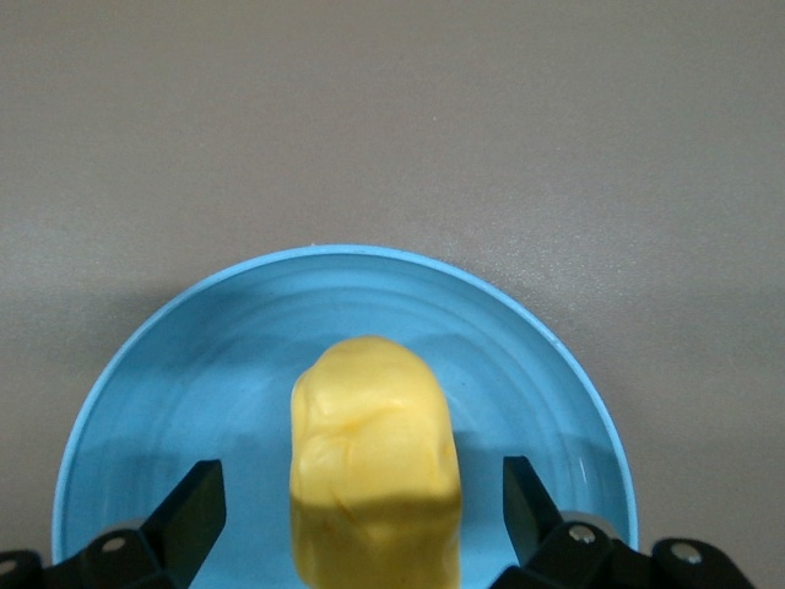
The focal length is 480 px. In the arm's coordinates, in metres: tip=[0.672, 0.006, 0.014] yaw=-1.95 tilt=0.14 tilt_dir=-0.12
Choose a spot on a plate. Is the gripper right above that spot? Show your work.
Plate: pixel (194, 389)
Going straight down, the gripper lands at: (364, 469)
Error right in the image ≈ -0.065 m
Error up in the image ≈ 0.026 m
Image right, in the arm's axes = (cos(yaw), sin(yaw)) = (cos(-1.95), sin(-1.95)) = (-0.370, -0.929)
Image up, in the arm's axes = (-sin(yaw), cos(yaw)) = (0.929, -0.370)
Move = error right × image right + error up × image up = -0.065 × (-0.370, -0.929) + 0.026 × (0.929, -0.370) = (0.048, 0.051) m
Goal = tip + move = (0.672, 0.006) + (0.048, 0.051) = (0.720, 0.057) m
Length of the move = √(0.048² + 0.051²) = 0.070 m
Lined up (within 0.02 m)? 0.070 ≥ 0.02, so no
